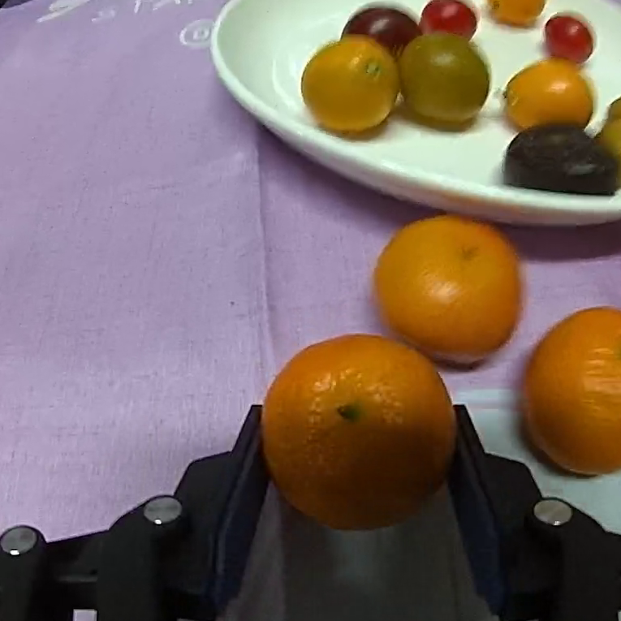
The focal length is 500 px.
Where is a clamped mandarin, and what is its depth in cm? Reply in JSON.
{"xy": [359, 431], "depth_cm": 9.4}
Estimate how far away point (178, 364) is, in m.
0.143
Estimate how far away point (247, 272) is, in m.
0.162
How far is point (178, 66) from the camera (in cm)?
23.4
